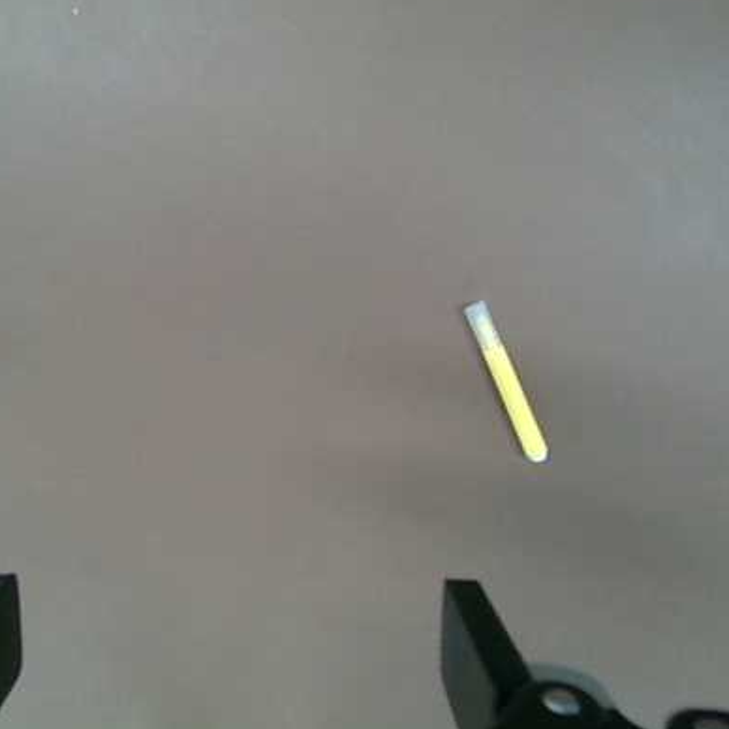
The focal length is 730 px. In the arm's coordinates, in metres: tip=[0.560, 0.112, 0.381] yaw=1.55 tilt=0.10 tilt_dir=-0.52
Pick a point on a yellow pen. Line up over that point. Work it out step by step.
Yellow pen: pixel (480, 320)
Going straight down, the gripper lands at: (291, 309)
Gap right in the image ≈ 0.136 m
Gap up in the image ≈ -0.007 m
Image right, in the arm's axes = (cos(yaw), sin(yaw)) = (cos(1.55), sin(1.55)) = (0.021, 1.000)
Image up, in the arm's axes = (-sin(yaw), cos(yaw)) = (-1.000, 0.021)
Move = gap right * image right + gap up * image up = 0.136 * (0.021, 1.000) + (-0.007) * (-1.000, 0.021) = (0.010, 0.136) m
Goal = tip + move = (0.560, 0.112) + (0.010, 0.136) = (0.570, 0.248) m
Length of the move = sqrt(0.010^2 + 0.136^2) = 0.136 m
Lined up before moving (within 0.02 m)? 0.136 >= 0.02, so no
